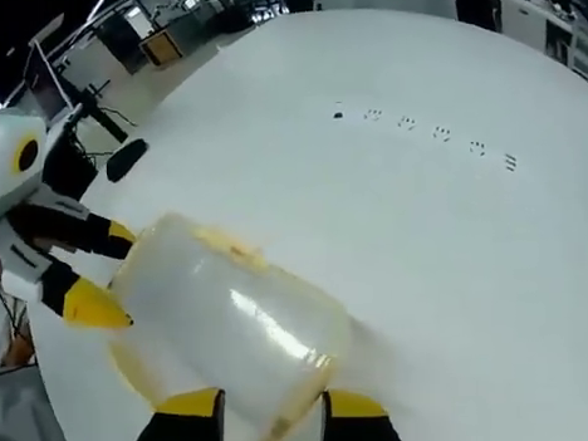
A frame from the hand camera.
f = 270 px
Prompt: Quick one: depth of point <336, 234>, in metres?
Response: Roughly 0.226 metres.

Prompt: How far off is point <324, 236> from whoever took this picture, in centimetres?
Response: Depth: 22.8 centimetres.

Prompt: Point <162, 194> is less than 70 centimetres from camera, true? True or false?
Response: True

